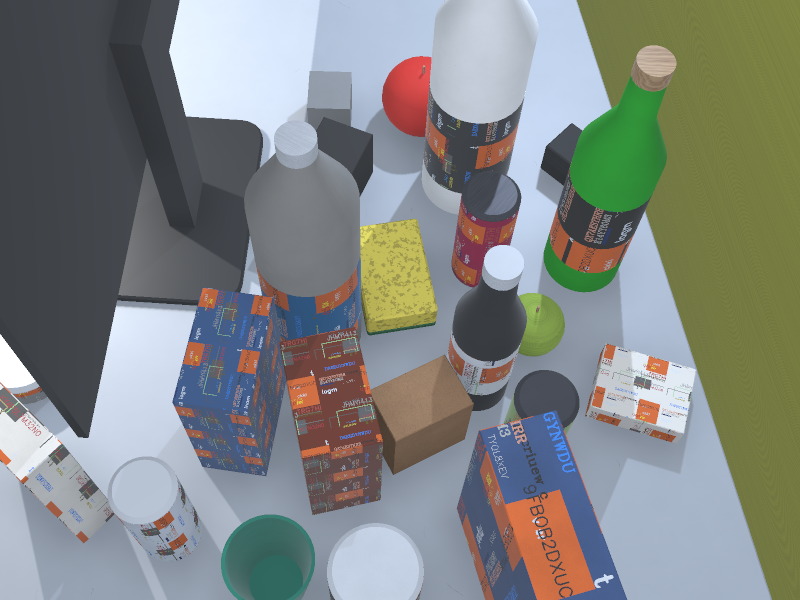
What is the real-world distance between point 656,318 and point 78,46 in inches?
23.20

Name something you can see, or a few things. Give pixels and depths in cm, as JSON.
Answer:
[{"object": "monitor", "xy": [87, 181], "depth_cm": 75.4}, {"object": "box", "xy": [421, 413], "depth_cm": 84.9}]

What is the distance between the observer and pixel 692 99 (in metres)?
1.362

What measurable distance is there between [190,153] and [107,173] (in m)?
0.182

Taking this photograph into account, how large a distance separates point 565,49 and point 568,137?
0.521 ft

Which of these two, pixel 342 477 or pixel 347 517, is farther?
pixel 347 517

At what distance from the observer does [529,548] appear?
2.252ft

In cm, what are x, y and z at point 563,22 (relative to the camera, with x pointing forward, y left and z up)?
(116.9, -18.8, 31.9)

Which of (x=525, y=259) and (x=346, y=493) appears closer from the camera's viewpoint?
(x=346, y=493)

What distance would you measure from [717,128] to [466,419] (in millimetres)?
629

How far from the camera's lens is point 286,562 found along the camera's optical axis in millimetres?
877

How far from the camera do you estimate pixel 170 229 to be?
1017mm

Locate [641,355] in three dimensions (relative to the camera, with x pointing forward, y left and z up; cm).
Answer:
(95.0, -22.5, -5.2)

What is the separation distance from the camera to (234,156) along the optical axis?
1.059m

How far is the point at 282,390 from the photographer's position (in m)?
0.940

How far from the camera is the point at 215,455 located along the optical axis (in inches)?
34.64

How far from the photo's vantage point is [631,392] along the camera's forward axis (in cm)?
93.2

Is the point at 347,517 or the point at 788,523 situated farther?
the point at 788,523
